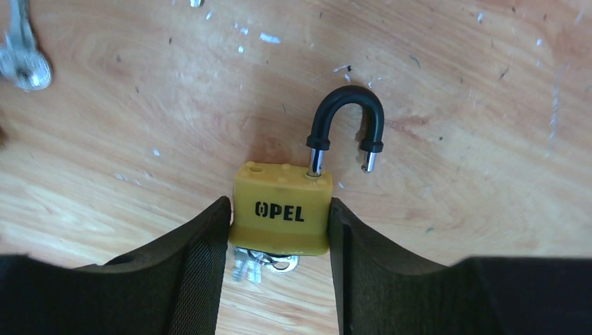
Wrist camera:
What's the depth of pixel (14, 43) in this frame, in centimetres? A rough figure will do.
around 13 centimetres
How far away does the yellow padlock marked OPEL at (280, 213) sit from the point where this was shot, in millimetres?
around 132 millimetres
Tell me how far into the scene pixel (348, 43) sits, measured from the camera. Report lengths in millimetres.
around 129 millimetres
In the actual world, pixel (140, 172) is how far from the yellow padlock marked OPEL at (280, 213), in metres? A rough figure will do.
around 0.08 metres
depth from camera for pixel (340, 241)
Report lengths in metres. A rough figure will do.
around 0.10 metres
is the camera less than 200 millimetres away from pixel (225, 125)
yes
